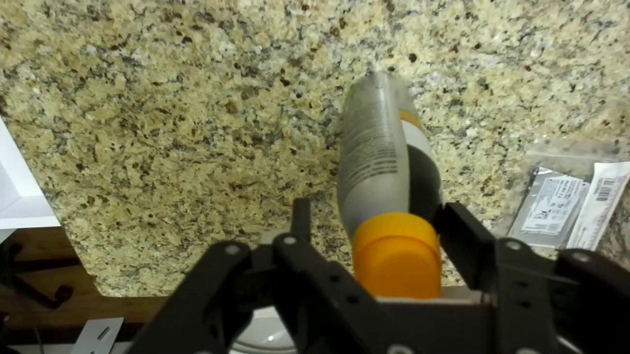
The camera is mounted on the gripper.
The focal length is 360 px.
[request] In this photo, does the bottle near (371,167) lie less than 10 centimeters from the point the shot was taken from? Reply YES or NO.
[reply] NO
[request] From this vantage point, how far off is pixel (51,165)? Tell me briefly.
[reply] The depth of pixel (51,165) is 33.3 centimeters.
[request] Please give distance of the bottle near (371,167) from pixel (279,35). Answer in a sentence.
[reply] Measured point to point, the bottle near (371,167) and pixel (279,35) are 14.9 centimeters apart.
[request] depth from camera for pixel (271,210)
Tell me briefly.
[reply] From the lens, pixel (271,210) is about 35.1 centimeters away.
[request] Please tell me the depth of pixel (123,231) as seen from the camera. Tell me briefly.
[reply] Pixel (123,231) is at a depth of 37.3 centimeters.
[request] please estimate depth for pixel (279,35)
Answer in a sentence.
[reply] The distance between the camera and pixel (279,35) comes out to 26.7 centimeters.
